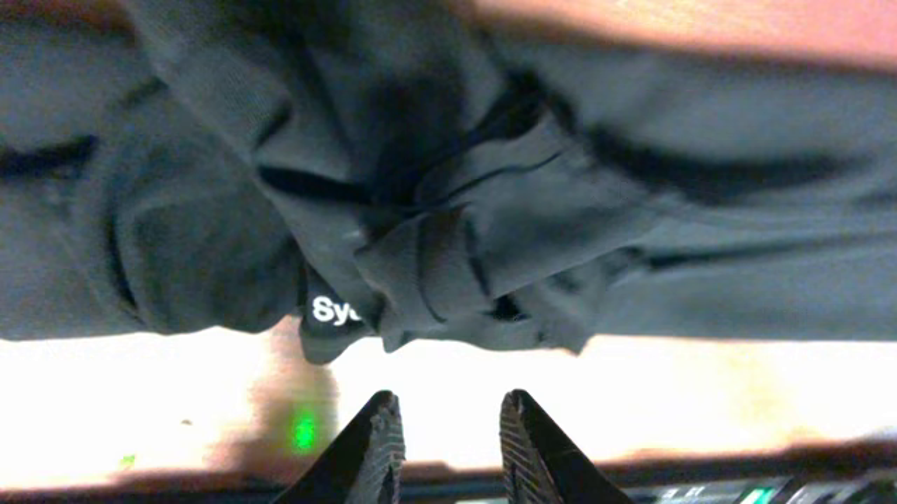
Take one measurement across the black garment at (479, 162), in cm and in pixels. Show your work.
Real span ≈ 13.9 cm
Edges: (479, 34), (479, 345)
Span in pixels = 345 − 34 = 311 px
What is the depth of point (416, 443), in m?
0.29
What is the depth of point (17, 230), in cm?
14.8
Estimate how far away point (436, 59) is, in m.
0.16
